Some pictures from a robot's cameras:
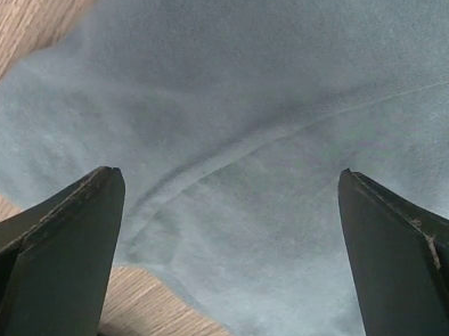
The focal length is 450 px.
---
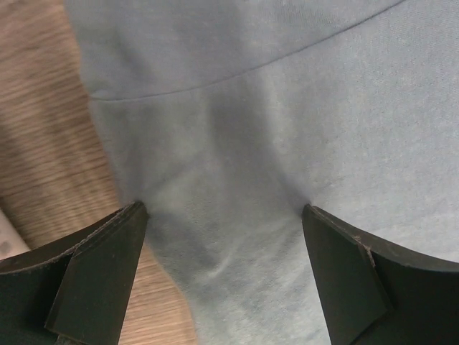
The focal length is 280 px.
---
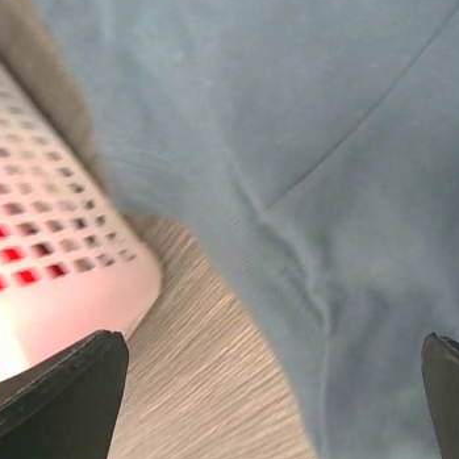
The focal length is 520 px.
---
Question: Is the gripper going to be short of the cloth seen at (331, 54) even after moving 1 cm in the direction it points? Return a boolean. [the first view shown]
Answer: True

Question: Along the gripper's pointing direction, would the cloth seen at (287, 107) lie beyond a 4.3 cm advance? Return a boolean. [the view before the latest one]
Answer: False

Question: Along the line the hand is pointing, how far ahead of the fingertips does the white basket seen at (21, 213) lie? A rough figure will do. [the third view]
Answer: 7 cm

